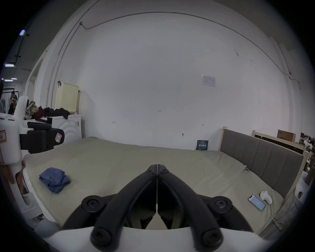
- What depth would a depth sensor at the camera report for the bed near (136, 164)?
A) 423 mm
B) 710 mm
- B) 710 mm
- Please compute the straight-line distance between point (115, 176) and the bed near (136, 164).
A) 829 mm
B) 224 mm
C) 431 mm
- B) 224 mm
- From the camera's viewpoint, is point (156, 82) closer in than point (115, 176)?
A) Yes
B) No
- B) No
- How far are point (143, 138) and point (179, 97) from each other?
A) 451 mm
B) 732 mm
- B) 732 mm
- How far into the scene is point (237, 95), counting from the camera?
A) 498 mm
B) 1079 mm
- B) 1079 mm
